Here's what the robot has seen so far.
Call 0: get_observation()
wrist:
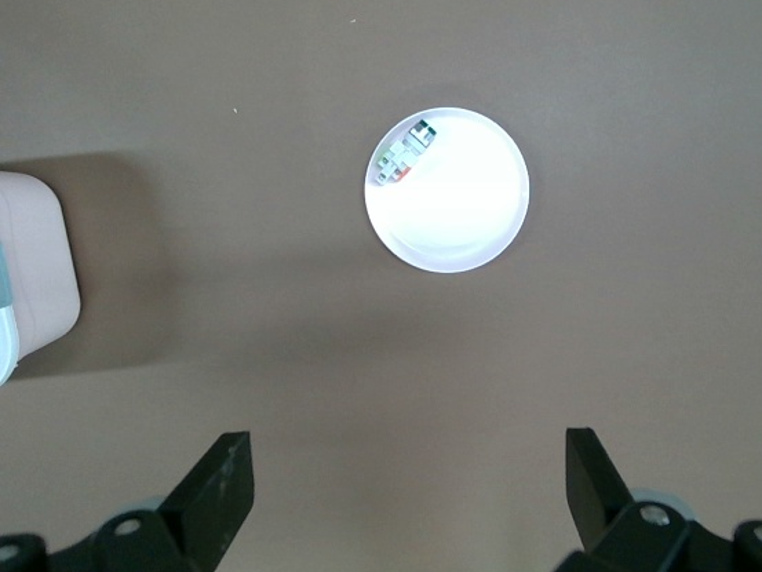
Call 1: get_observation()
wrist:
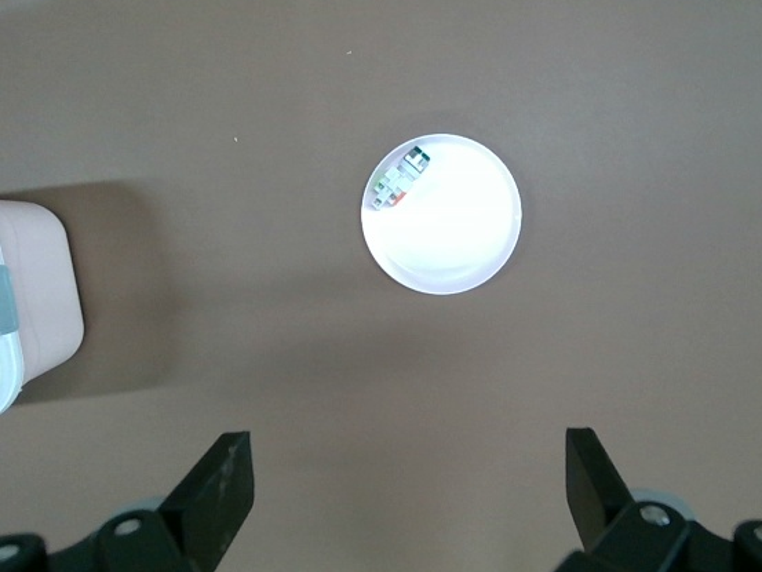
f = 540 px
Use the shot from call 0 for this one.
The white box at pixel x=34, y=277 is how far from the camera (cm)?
54.3

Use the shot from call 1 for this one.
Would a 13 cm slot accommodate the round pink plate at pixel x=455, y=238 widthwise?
No

